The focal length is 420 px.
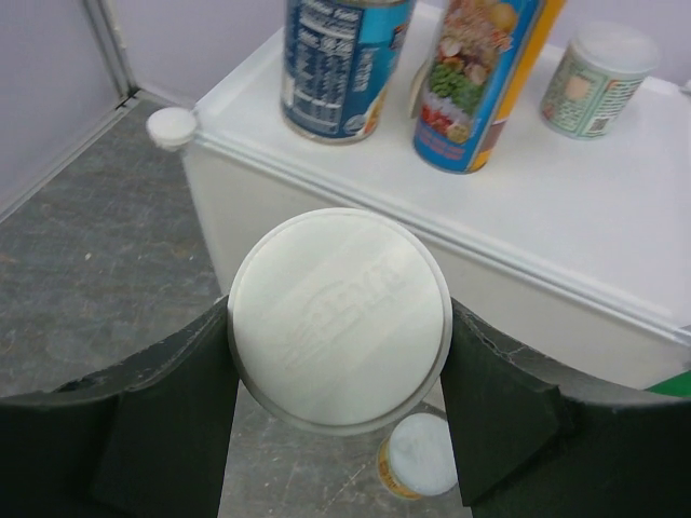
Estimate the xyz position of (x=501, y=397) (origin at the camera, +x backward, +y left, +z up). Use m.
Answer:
(-0.083, -0.031, -0.027)

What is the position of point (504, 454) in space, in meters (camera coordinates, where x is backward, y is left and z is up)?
(-0.081, -0.031, -0.038)

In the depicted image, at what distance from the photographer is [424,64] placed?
316mm

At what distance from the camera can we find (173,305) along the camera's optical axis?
568 mm

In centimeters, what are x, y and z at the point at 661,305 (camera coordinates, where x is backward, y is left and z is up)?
(-27.0, -20.5, -3.0)

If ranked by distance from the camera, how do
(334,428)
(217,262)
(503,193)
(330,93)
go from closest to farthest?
(334,428), (330,93), (503,193), (217,262)

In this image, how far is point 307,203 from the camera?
31.7cm

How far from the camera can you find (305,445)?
48.9 cm

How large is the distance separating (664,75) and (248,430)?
2.002 feet

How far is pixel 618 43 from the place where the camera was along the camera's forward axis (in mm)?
330

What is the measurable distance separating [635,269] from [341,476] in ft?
1.20

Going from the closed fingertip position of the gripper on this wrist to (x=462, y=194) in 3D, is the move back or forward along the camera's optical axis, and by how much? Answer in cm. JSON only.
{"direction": "forward", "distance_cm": 16.4}

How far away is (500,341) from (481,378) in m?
0.01

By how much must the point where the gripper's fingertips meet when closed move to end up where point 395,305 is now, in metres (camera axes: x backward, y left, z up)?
(0.029, -0.016, 0.004)

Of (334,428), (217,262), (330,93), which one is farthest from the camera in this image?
(217,262)

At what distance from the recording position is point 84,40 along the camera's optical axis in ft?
2.34

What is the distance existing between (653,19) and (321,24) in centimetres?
37.8

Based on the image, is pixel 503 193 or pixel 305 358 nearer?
pixel 305 358

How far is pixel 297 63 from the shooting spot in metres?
0.29

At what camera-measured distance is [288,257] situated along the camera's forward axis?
12.4cm

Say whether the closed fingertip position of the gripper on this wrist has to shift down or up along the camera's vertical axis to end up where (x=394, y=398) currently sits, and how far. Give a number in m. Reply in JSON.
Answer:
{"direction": "down", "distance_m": 0.021}

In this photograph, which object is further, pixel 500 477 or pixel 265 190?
pixel 265 190

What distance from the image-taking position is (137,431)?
0.225 feet

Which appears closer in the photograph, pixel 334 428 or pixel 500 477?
pixel 500 477

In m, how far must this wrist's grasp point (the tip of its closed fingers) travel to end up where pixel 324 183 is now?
0.17

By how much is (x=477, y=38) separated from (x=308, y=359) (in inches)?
9.15

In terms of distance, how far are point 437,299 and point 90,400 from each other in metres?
0.09
